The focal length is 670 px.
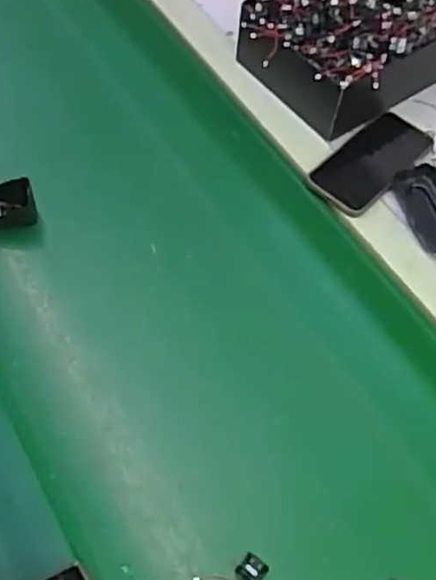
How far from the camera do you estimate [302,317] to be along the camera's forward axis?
681 millimetres

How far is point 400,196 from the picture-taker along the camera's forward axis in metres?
0.75

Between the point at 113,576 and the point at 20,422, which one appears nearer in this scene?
the point at 113,576

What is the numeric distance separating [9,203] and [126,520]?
0.35 m

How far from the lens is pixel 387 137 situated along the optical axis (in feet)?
2.89

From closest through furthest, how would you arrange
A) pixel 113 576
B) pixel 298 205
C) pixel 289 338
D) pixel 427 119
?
pixel 113 576, pixel 289 338, pixel 298 205, pixel 427 119

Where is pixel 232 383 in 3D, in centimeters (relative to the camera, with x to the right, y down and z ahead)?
(1.4, 8.9, 65.1)

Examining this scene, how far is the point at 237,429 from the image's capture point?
620mm

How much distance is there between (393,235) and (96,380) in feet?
1.14

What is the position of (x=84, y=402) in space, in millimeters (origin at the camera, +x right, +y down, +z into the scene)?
(-124, 104, 627)

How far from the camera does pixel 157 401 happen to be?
0.64m

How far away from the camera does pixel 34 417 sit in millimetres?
608

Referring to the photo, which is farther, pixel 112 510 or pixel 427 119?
pixel 427 119

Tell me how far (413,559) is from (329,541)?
68mm

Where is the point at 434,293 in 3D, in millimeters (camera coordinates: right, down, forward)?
(221, 3, 691)

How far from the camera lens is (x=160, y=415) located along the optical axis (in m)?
0.63

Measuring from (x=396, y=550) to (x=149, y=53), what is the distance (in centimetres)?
67.0

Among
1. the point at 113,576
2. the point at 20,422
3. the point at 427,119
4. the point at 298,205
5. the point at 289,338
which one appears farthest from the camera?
the point at 427,119

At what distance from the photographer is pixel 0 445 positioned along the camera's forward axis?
59.6 centimetres

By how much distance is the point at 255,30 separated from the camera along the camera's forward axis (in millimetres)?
756

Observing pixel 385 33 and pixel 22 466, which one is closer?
pixel 22 466

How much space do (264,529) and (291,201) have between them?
13.85 inches

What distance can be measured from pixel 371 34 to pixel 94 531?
0.60 metres
